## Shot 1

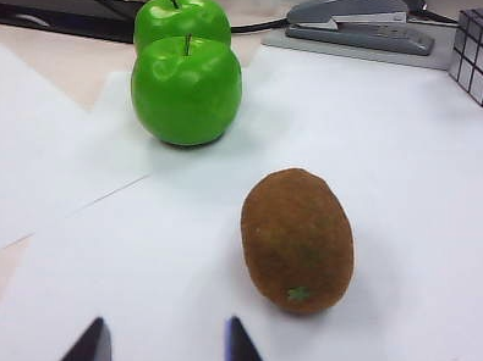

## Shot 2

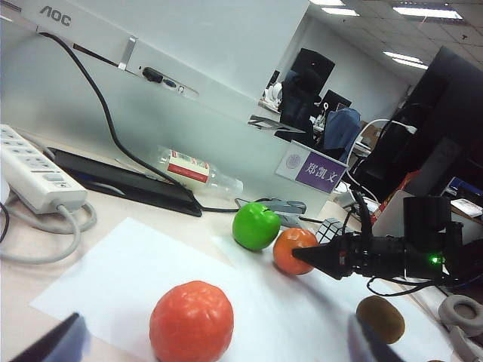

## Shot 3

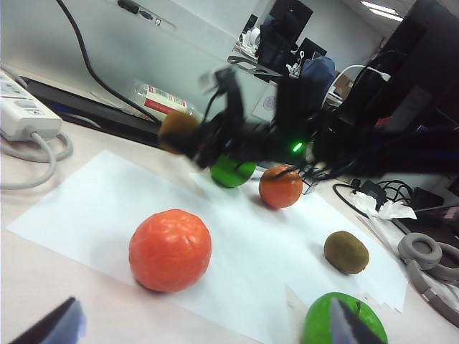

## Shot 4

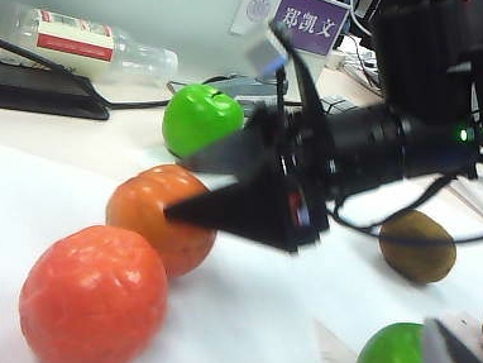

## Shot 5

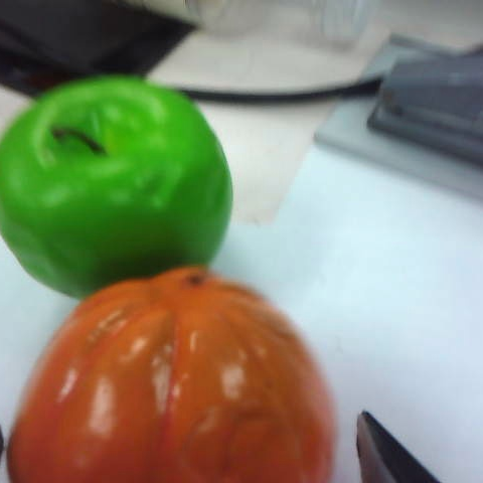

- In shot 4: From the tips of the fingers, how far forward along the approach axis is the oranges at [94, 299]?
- Around 13.6cm.
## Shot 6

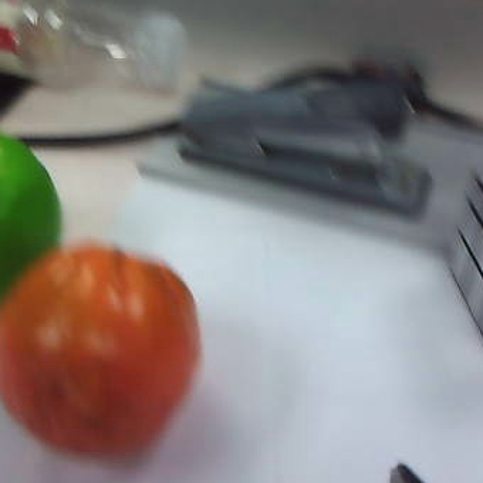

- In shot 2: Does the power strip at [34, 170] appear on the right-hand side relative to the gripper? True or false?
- False.
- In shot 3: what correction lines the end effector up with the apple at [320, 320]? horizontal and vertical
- 9.1cm right, then 20.5cm down.
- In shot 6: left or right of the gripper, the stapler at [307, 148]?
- Right.
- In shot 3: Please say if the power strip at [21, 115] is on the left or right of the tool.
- Left.
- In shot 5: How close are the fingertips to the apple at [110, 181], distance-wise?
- Around 7.0cm.
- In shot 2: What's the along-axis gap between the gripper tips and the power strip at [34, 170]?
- Around 30.8cm.
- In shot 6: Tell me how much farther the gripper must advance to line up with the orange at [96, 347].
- Around 9.5cm.
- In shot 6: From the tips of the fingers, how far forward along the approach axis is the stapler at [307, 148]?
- Around 25.0cm.
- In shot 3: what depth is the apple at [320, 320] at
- Around 32.3cm.
